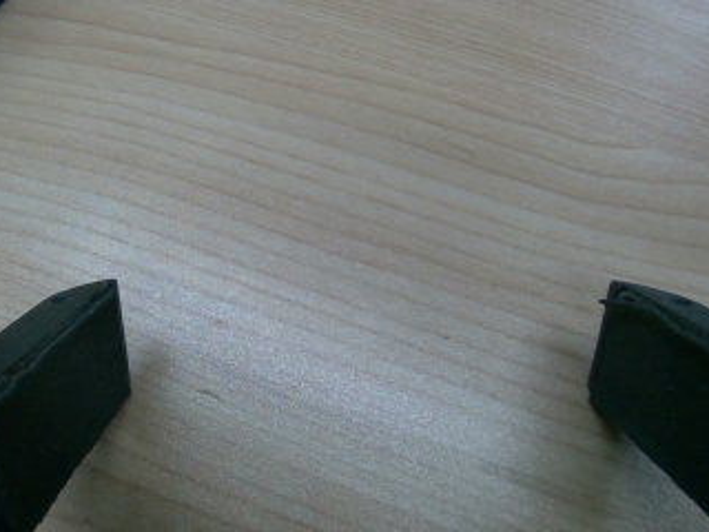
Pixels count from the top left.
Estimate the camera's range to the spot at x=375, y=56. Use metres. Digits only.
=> 0.139
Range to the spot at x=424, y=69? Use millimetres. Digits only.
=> 138
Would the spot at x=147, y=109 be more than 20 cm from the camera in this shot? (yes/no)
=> no
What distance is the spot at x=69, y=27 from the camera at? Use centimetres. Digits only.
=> 13.8
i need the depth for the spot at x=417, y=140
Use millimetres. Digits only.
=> 126
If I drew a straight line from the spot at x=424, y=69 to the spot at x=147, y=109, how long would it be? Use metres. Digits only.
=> 0.077
